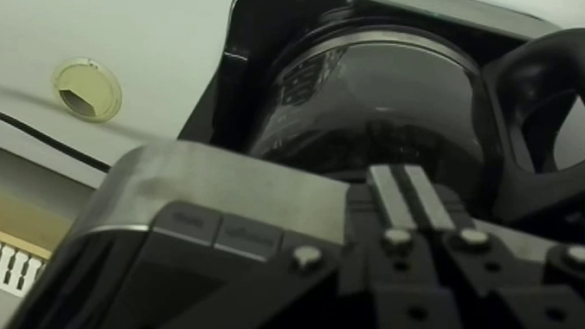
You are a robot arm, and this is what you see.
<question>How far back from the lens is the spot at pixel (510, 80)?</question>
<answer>335mm.</answer>
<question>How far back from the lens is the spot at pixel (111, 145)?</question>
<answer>678mm.</answer>
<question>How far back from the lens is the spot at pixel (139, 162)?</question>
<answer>191mm.</answer>
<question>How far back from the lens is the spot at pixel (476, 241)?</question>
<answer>129mm.</answer>
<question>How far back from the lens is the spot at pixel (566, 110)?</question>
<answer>347mm.</answer>
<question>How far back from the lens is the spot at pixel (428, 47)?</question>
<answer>334mm.</answer>
